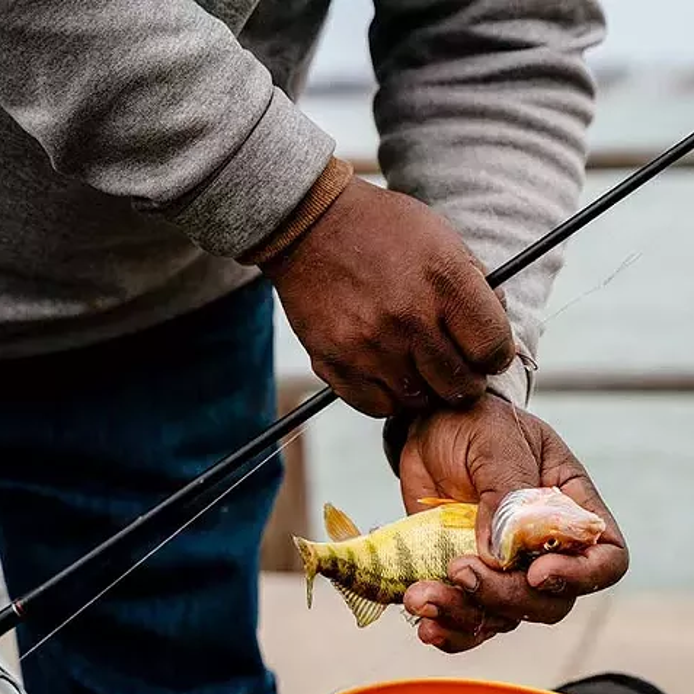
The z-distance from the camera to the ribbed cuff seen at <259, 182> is one hundred ten centimetres.
